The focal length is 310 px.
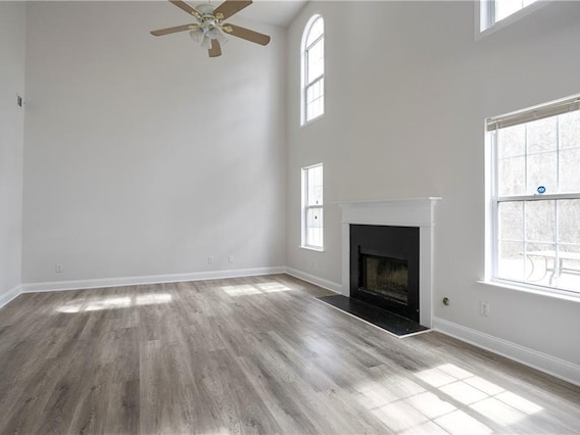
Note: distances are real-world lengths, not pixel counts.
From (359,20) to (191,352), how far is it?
180 inches

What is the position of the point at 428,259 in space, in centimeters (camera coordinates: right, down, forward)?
(144, 44, 332)

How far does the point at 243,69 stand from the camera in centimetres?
603

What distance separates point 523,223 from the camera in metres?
2.67

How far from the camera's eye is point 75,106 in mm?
4895

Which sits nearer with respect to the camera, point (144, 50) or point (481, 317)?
point (481, 317)

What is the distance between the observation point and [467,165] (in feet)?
9.71

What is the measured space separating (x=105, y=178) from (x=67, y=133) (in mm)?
878

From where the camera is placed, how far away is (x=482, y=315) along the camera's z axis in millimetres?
2835

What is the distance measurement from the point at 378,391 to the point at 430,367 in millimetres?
607

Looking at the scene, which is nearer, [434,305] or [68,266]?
[434,305]

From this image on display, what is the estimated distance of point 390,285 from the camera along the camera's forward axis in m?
3.94

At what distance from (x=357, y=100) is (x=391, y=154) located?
3.51 ft

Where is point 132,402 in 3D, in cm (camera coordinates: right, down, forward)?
(-99, 116, 192)

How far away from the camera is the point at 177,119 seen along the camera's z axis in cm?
553

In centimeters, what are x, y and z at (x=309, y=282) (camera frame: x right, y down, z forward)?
(34, 114, 549)

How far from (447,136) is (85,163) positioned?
5218 mm

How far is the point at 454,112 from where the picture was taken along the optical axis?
120 inches

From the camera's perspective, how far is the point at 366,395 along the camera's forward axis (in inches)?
80.4

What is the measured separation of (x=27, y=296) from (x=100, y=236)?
1273 mm

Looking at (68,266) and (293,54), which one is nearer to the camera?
(68,266)

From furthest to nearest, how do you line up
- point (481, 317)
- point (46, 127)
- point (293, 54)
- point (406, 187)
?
1. point (293, 54)
2. point (46, 127)
3. point (406, 187)
4. point (481, 317)

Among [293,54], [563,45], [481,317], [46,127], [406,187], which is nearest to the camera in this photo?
[563,45]
